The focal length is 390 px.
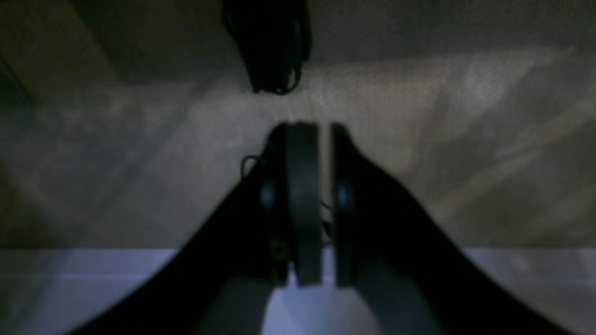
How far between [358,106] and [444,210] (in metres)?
0.416

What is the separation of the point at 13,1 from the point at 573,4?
879 mm

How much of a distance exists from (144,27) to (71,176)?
52.8 centimetres

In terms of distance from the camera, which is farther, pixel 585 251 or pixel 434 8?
pixel 585 251

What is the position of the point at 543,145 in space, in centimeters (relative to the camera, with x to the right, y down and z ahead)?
(51.6, -4.6, 77.6)

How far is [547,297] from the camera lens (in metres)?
1.012

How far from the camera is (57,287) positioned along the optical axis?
1240 millimetres

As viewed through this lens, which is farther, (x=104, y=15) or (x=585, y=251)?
(x=585, y=251)

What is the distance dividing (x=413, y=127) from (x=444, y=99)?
8.6 centimetres

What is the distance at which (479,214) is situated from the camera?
0.975 metres

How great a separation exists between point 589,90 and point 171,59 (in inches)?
29.62

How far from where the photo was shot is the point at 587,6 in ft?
1.850

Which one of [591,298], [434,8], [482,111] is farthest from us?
[591,298]

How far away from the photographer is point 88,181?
100.9cm

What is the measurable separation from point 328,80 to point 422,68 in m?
0.169

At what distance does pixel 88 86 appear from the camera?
0.772 meters

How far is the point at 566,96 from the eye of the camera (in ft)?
2.243

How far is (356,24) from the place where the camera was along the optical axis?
2.073 feet

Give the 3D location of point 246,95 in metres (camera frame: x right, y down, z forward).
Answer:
(-0.096, -0.136, 0.744)

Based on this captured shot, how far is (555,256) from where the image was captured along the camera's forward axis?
1.059 m

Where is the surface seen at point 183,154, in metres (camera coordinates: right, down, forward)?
(-0.256, -0.028, 0.891)

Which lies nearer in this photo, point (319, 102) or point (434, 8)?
point (434, 8)

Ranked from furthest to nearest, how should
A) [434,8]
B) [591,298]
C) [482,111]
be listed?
[591,298], [482,111], [434,8]
